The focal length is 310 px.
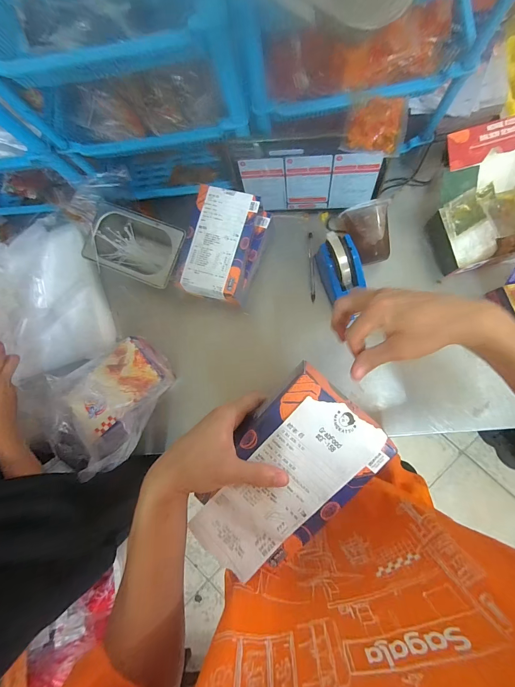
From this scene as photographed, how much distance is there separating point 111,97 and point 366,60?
36.7 cm

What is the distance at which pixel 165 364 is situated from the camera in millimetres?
609

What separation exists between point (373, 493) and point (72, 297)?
2.127 feet

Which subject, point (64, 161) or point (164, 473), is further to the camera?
point (64, 161)

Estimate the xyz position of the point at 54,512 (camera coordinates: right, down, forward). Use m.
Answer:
(-0.362, 0.301, 0.546)

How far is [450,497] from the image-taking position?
1274 millimetres

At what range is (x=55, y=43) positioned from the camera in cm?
35.6

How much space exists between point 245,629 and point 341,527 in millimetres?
160

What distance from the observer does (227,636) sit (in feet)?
0.845

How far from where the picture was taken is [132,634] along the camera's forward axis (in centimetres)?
28.1

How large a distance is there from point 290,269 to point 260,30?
341 mm

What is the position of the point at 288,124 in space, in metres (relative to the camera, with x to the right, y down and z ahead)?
(0.046, -0.331, 0.462)

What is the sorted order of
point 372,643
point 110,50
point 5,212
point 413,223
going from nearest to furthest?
1. point 372,643
2. point 110,50
3. point 413,223
4. point 5,212

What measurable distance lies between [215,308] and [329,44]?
442mm

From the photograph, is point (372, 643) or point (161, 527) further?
point (161, 527)

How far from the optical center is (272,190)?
1.821 feet

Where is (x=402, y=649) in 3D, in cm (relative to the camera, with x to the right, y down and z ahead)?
(10.8, 22.7, 22.8)

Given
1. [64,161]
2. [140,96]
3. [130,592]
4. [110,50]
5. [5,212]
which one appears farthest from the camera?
[5,212]

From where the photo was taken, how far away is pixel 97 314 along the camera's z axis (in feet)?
2.078

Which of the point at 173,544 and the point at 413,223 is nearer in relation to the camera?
the point at 173,544

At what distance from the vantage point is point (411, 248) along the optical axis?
0.593m

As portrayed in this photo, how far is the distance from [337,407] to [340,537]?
197 millimetres

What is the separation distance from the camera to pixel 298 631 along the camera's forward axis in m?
0.262
